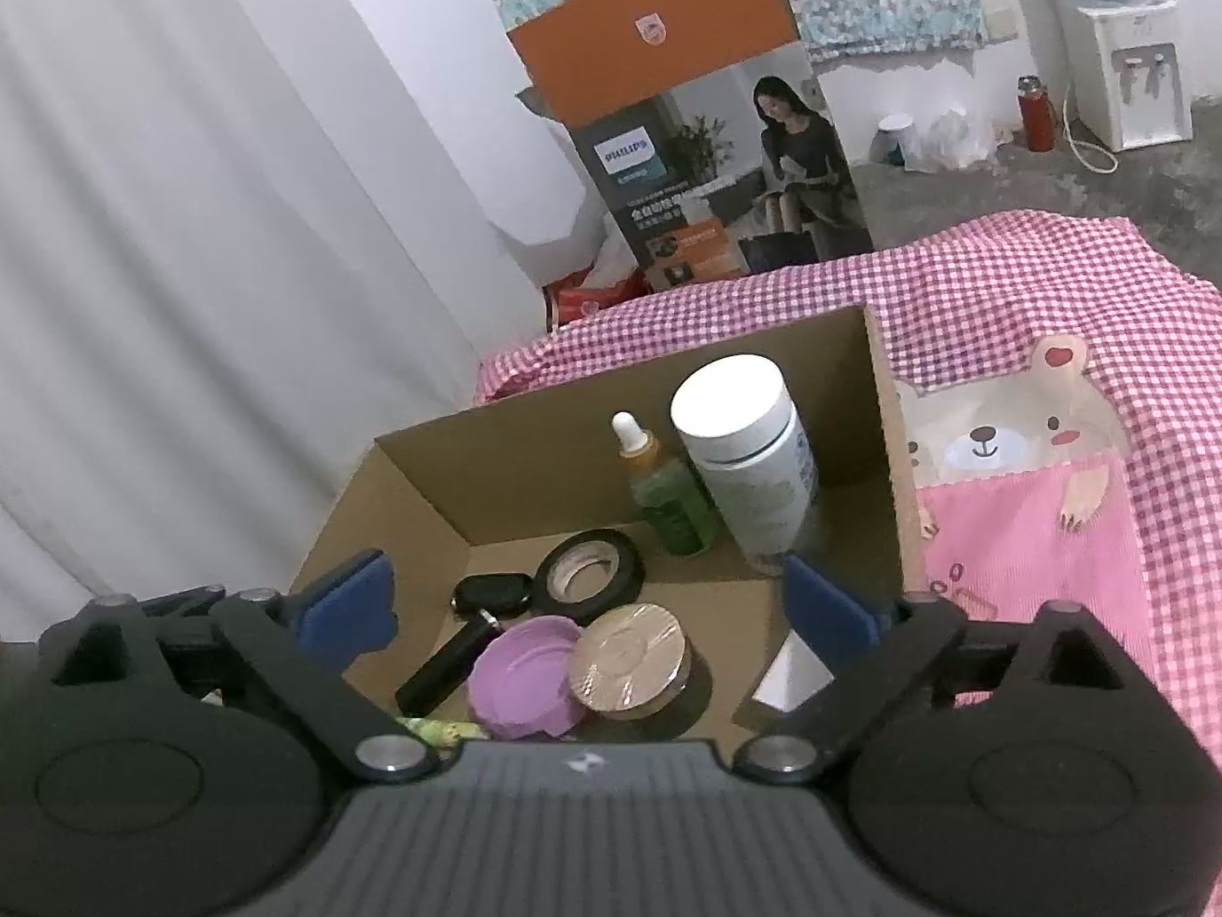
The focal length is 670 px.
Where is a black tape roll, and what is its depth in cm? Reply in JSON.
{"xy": [589, 567], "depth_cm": 39.3}
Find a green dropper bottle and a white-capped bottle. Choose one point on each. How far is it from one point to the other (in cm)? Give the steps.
Green dropper bottle: pixel (662, 487), depth: about 34.5 cm
White-capped bottle: pixel (747, 456), depth: about 27.9 cm
Gap in the image plane: about 3.6 cm
Depth gap = 34.5 - 27.9 = 6.6 cm
Straight-line distance = sqrt(gap in the image plane^2 + depth gap^2) = sqrt(3.6^2 + 6.6^2) = 7.5 cm
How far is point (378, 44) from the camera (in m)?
1.22
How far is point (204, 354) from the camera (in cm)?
114.0
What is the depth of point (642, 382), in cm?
34.1
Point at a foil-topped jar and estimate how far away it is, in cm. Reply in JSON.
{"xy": [631, 656], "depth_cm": 28.8}
